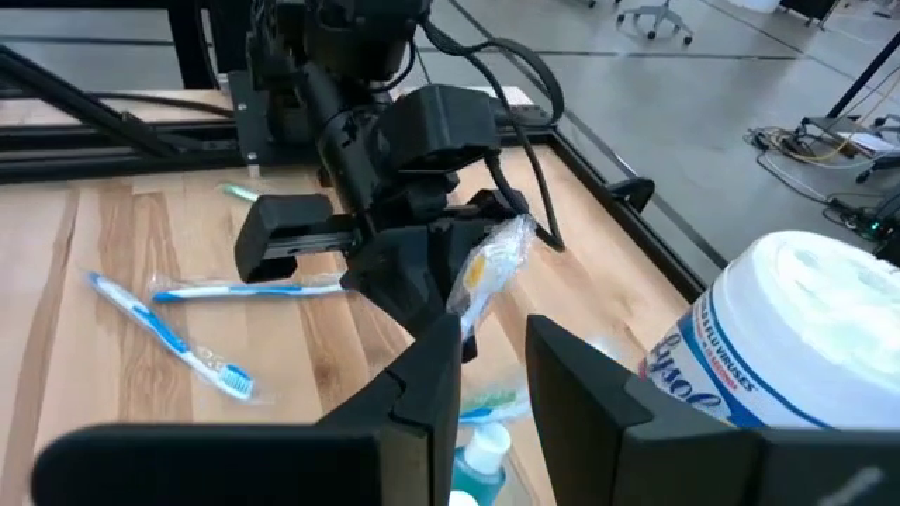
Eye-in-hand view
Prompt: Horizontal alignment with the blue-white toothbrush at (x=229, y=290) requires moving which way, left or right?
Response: left

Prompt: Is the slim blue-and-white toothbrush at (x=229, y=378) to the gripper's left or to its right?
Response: left

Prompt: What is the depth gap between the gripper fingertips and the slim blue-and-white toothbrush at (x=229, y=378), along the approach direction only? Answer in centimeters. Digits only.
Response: 18.8

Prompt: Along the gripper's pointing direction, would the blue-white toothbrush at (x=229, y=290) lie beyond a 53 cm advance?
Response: No.

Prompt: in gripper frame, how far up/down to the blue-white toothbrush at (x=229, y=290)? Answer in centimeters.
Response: 11.3 down

